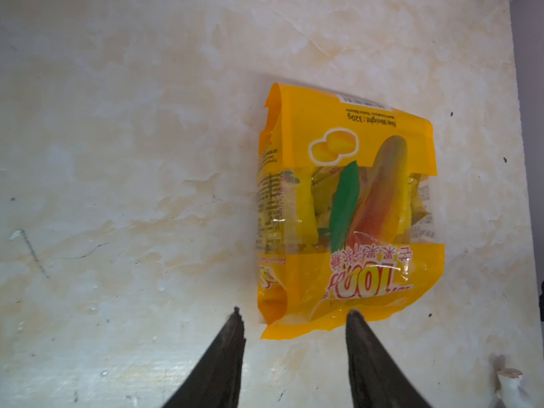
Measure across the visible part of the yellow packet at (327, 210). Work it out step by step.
Real size ≈ 13.5 cm
Opposite edges: (258, 211), (428, 209)
Size in pixels = sqrt((428 - 258)^2 + (211 - 209)^2) = 170 px
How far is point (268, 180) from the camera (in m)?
0.157
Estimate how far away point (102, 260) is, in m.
0.159
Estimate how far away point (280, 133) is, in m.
0.147
